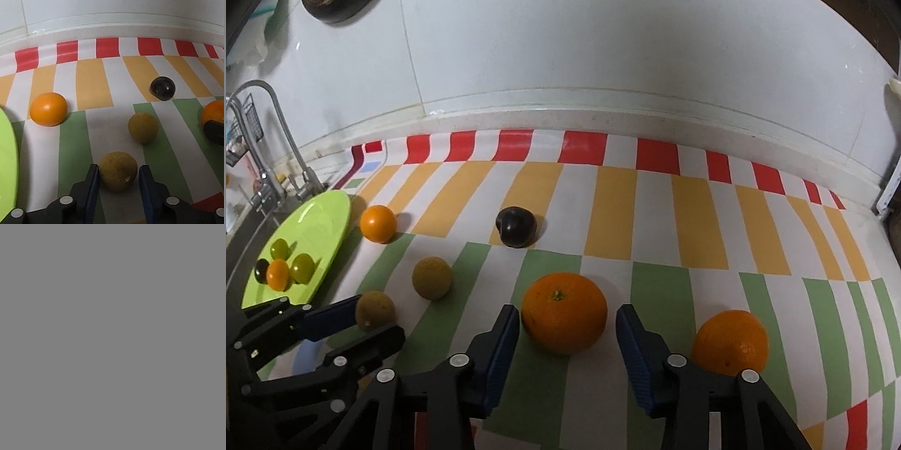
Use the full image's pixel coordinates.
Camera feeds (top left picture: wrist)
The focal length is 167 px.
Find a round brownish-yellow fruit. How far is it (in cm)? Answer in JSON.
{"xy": [118, 175], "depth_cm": 10.8}
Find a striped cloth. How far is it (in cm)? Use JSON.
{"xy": [94, 84], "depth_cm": 19.8}
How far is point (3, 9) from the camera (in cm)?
16.5
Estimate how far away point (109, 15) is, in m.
0.232
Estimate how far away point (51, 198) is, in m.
0.112
